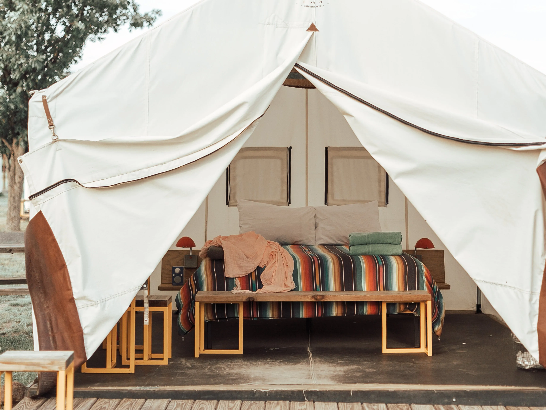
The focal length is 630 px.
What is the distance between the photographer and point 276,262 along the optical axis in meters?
4.30

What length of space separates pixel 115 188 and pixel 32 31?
8.32 m

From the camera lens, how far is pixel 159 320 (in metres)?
5.14

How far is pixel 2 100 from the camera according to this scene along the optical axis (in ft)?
34.6

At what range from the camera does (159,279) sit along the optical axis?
5.71 m

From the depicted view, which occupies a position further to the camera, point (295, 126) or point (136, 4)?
point (136, 4)

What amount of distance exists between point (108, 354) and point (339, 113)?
303cm

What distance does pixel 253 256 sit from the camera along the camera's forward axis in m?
4.34

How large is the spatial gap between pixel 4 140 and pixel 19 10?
2.31m

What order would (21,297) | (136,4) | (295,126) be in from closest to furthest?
1. (295,126)
2. (21,297)
3. (136,4)

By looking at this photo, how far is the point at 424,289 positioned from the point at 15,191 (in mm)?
9941

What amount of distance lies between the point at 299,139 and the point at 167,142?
2.62m

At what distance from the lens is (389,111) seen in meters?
3.26

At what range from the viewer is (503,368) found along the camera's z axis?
12.0 ft

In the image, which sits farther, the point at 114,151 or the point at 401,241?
the point at 401,241

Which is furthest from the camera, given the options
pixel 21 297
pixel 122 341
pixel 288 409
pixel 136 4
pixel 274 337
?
pixel 136 4

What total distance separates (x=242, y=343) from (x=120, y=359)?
2.58ft

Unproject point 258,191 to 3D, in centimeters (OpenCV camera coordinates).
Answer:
(-13, -13, 572)

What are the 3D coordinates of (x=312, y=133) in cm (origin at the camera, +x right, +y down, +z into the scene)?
(36, -66, 574)

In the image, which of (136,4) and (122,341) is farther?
(136,4)

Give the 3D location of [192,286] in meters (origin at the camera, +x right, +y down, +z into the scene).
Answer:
(-0.56, 0.56, 4.40)

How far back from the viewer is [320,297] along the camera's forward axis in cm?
407

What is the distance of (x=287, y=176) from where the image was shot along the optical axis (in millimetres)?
5724
